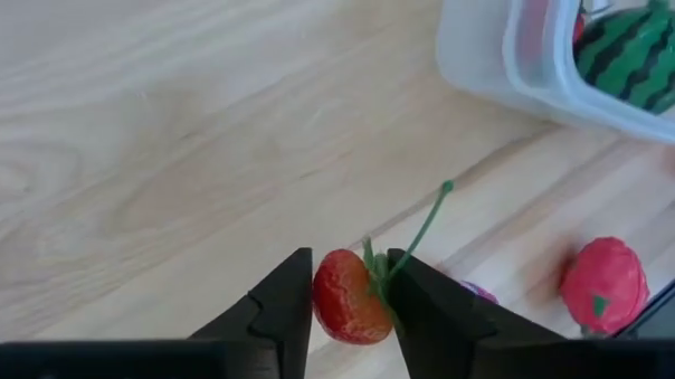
- If crop_x is updated from the strawberry near <355, 316>'s center x to the green striped melon near <624, 50>'s center x, does the crop move toward the left or right?
- Right
- After the green striped melon near <624, 50> and the strawberry near <355, 316> trade places, the green striped melon near <624, 50> ends up on which side of where it started in the image, left or right?
- Left
